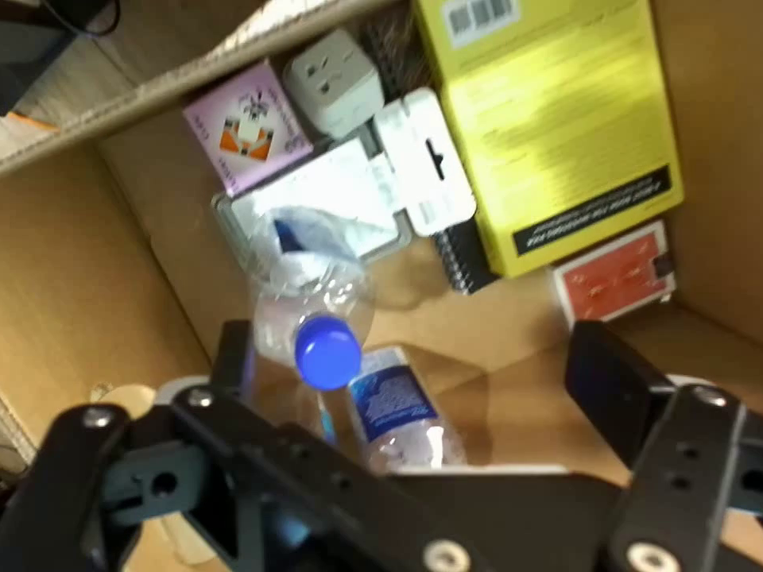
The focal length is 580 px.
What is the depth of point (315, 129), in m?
0.40
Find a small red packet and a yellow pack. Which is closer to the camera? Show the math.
Small red packet: at (617, 276), depth ≈ 47.5 cm
Yellow pack: at (554, 102), depth ≈ 39.8 cm
Comparison: 39.8 < 47.5
Closer to the camera: yellow pack
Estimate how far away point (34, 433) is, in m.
0.21
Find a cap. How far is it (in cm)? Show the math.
Pixel: (328, 350)
Edge pixels: (328, 315), (328, 390)
Span in the image = 390 - 315 = 75 px
Physical span ≈ 3.4 cm
Depth = focal length × physical span / span in the image = 580 × 3.4 / 75 = 26.3 cm
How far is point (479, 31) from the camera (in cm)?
38.0
